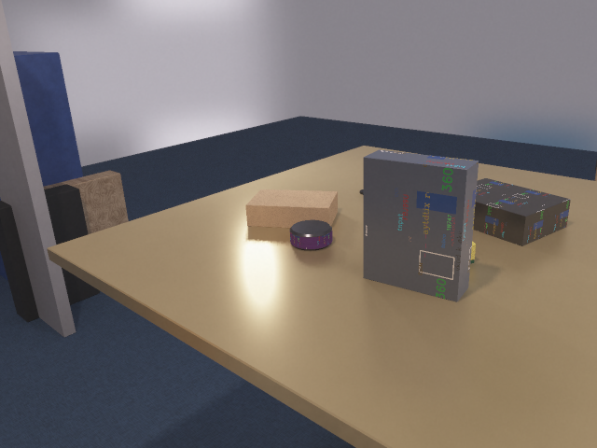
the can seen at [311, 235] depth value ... 103 cm
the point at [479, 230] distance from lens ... 110 cm
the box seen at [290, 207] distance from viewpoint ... 114 cm
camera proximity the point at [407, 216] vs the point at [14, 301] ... the point at [407, 216]
